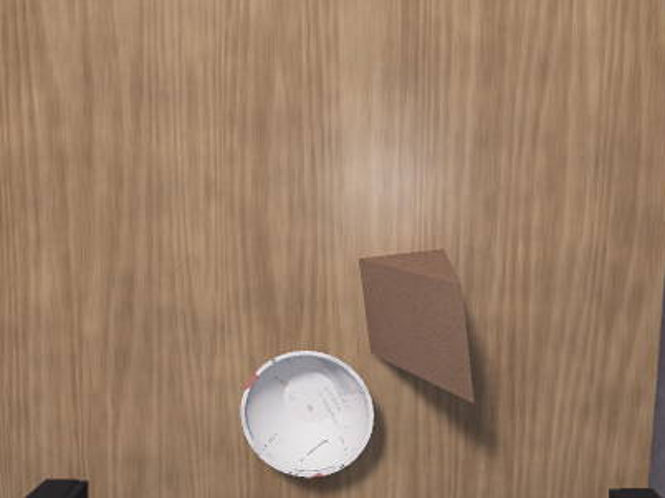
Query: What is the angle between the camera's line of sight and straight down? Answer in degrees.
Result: roughly 13 deg
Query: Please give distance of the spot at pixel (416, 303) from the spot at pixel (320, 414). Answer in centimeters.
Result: roughly 14.9cm
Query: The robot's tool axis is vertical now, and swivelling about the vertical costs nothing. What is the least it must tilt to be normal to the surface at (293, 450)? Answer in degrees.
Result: roughly 49 deg
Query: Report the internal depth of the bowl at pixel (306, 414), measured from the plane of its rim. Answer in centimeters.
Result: roughly 3.1cm
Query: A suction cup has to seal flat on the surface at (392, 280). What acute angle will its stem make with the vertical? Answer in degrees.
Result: roughly 57 deg
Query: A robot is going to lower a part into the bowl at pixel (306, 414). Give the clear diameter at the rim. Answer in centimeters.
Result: roughly 9.9cm
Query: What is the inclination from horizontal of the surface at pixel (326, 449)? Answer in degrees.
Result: roughly 48 deg
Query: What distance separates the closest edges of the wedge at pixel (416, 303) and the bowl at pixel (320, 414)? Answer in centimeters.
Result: roughly 2.6cm
